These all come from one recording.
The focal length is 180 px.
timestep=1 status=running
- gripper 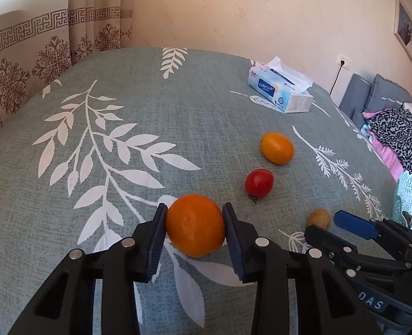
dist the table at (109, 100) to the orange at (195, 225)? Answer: 240 mm.
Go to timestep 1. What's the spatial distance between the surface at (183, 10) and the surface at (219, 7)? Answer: 201 mm.
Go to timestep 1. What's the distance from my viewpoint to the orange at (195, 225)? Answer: 100 mm.
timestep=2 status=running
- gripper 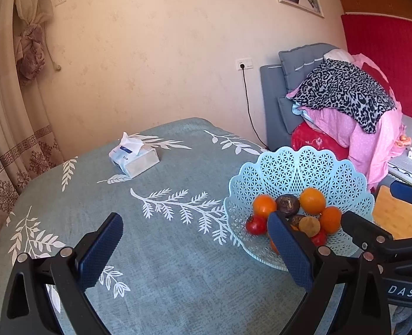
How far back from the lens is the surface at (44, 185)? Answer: 429 mm.
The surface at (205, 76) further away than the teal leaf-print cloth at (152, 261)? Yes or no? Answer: Yes.
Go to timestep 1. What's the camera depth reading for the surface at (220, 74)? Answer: 366 mm.
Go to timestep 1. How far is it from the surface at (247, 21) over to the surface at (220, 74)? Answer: 802 mm.
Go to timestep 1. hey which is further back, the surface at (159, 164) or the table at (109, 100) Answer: The table at (109, 100).
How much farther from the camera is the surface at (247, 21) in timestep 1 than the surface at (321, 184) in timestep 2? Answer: 527 mm.
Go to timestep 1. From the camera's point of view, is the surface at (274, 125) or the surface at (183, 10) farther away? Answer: The surface at (183, 10).
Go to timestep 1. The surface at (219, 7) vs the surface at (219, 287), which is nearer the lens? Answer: The surface at (219, 287).
